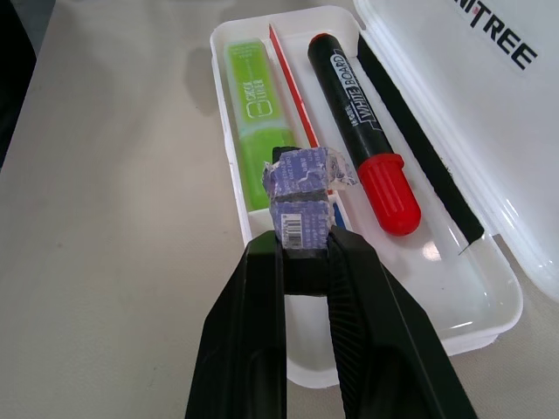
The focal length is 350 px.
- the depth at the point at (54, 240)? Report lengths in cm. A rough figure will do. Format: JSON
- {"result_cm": 16}
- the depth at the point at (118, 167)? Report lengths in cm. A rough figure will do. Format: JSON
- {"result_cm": 18}
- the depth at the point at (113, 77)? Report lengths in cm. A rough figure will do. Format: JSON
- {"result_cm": 21}
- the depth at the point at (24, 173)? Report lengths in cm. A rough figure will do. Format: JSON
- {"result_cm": 18}
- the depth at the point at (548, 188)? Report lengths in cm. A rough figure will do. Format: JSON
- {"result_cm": 10}
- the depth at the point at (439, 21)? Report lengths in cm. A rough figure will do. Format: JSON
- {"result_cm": 14}
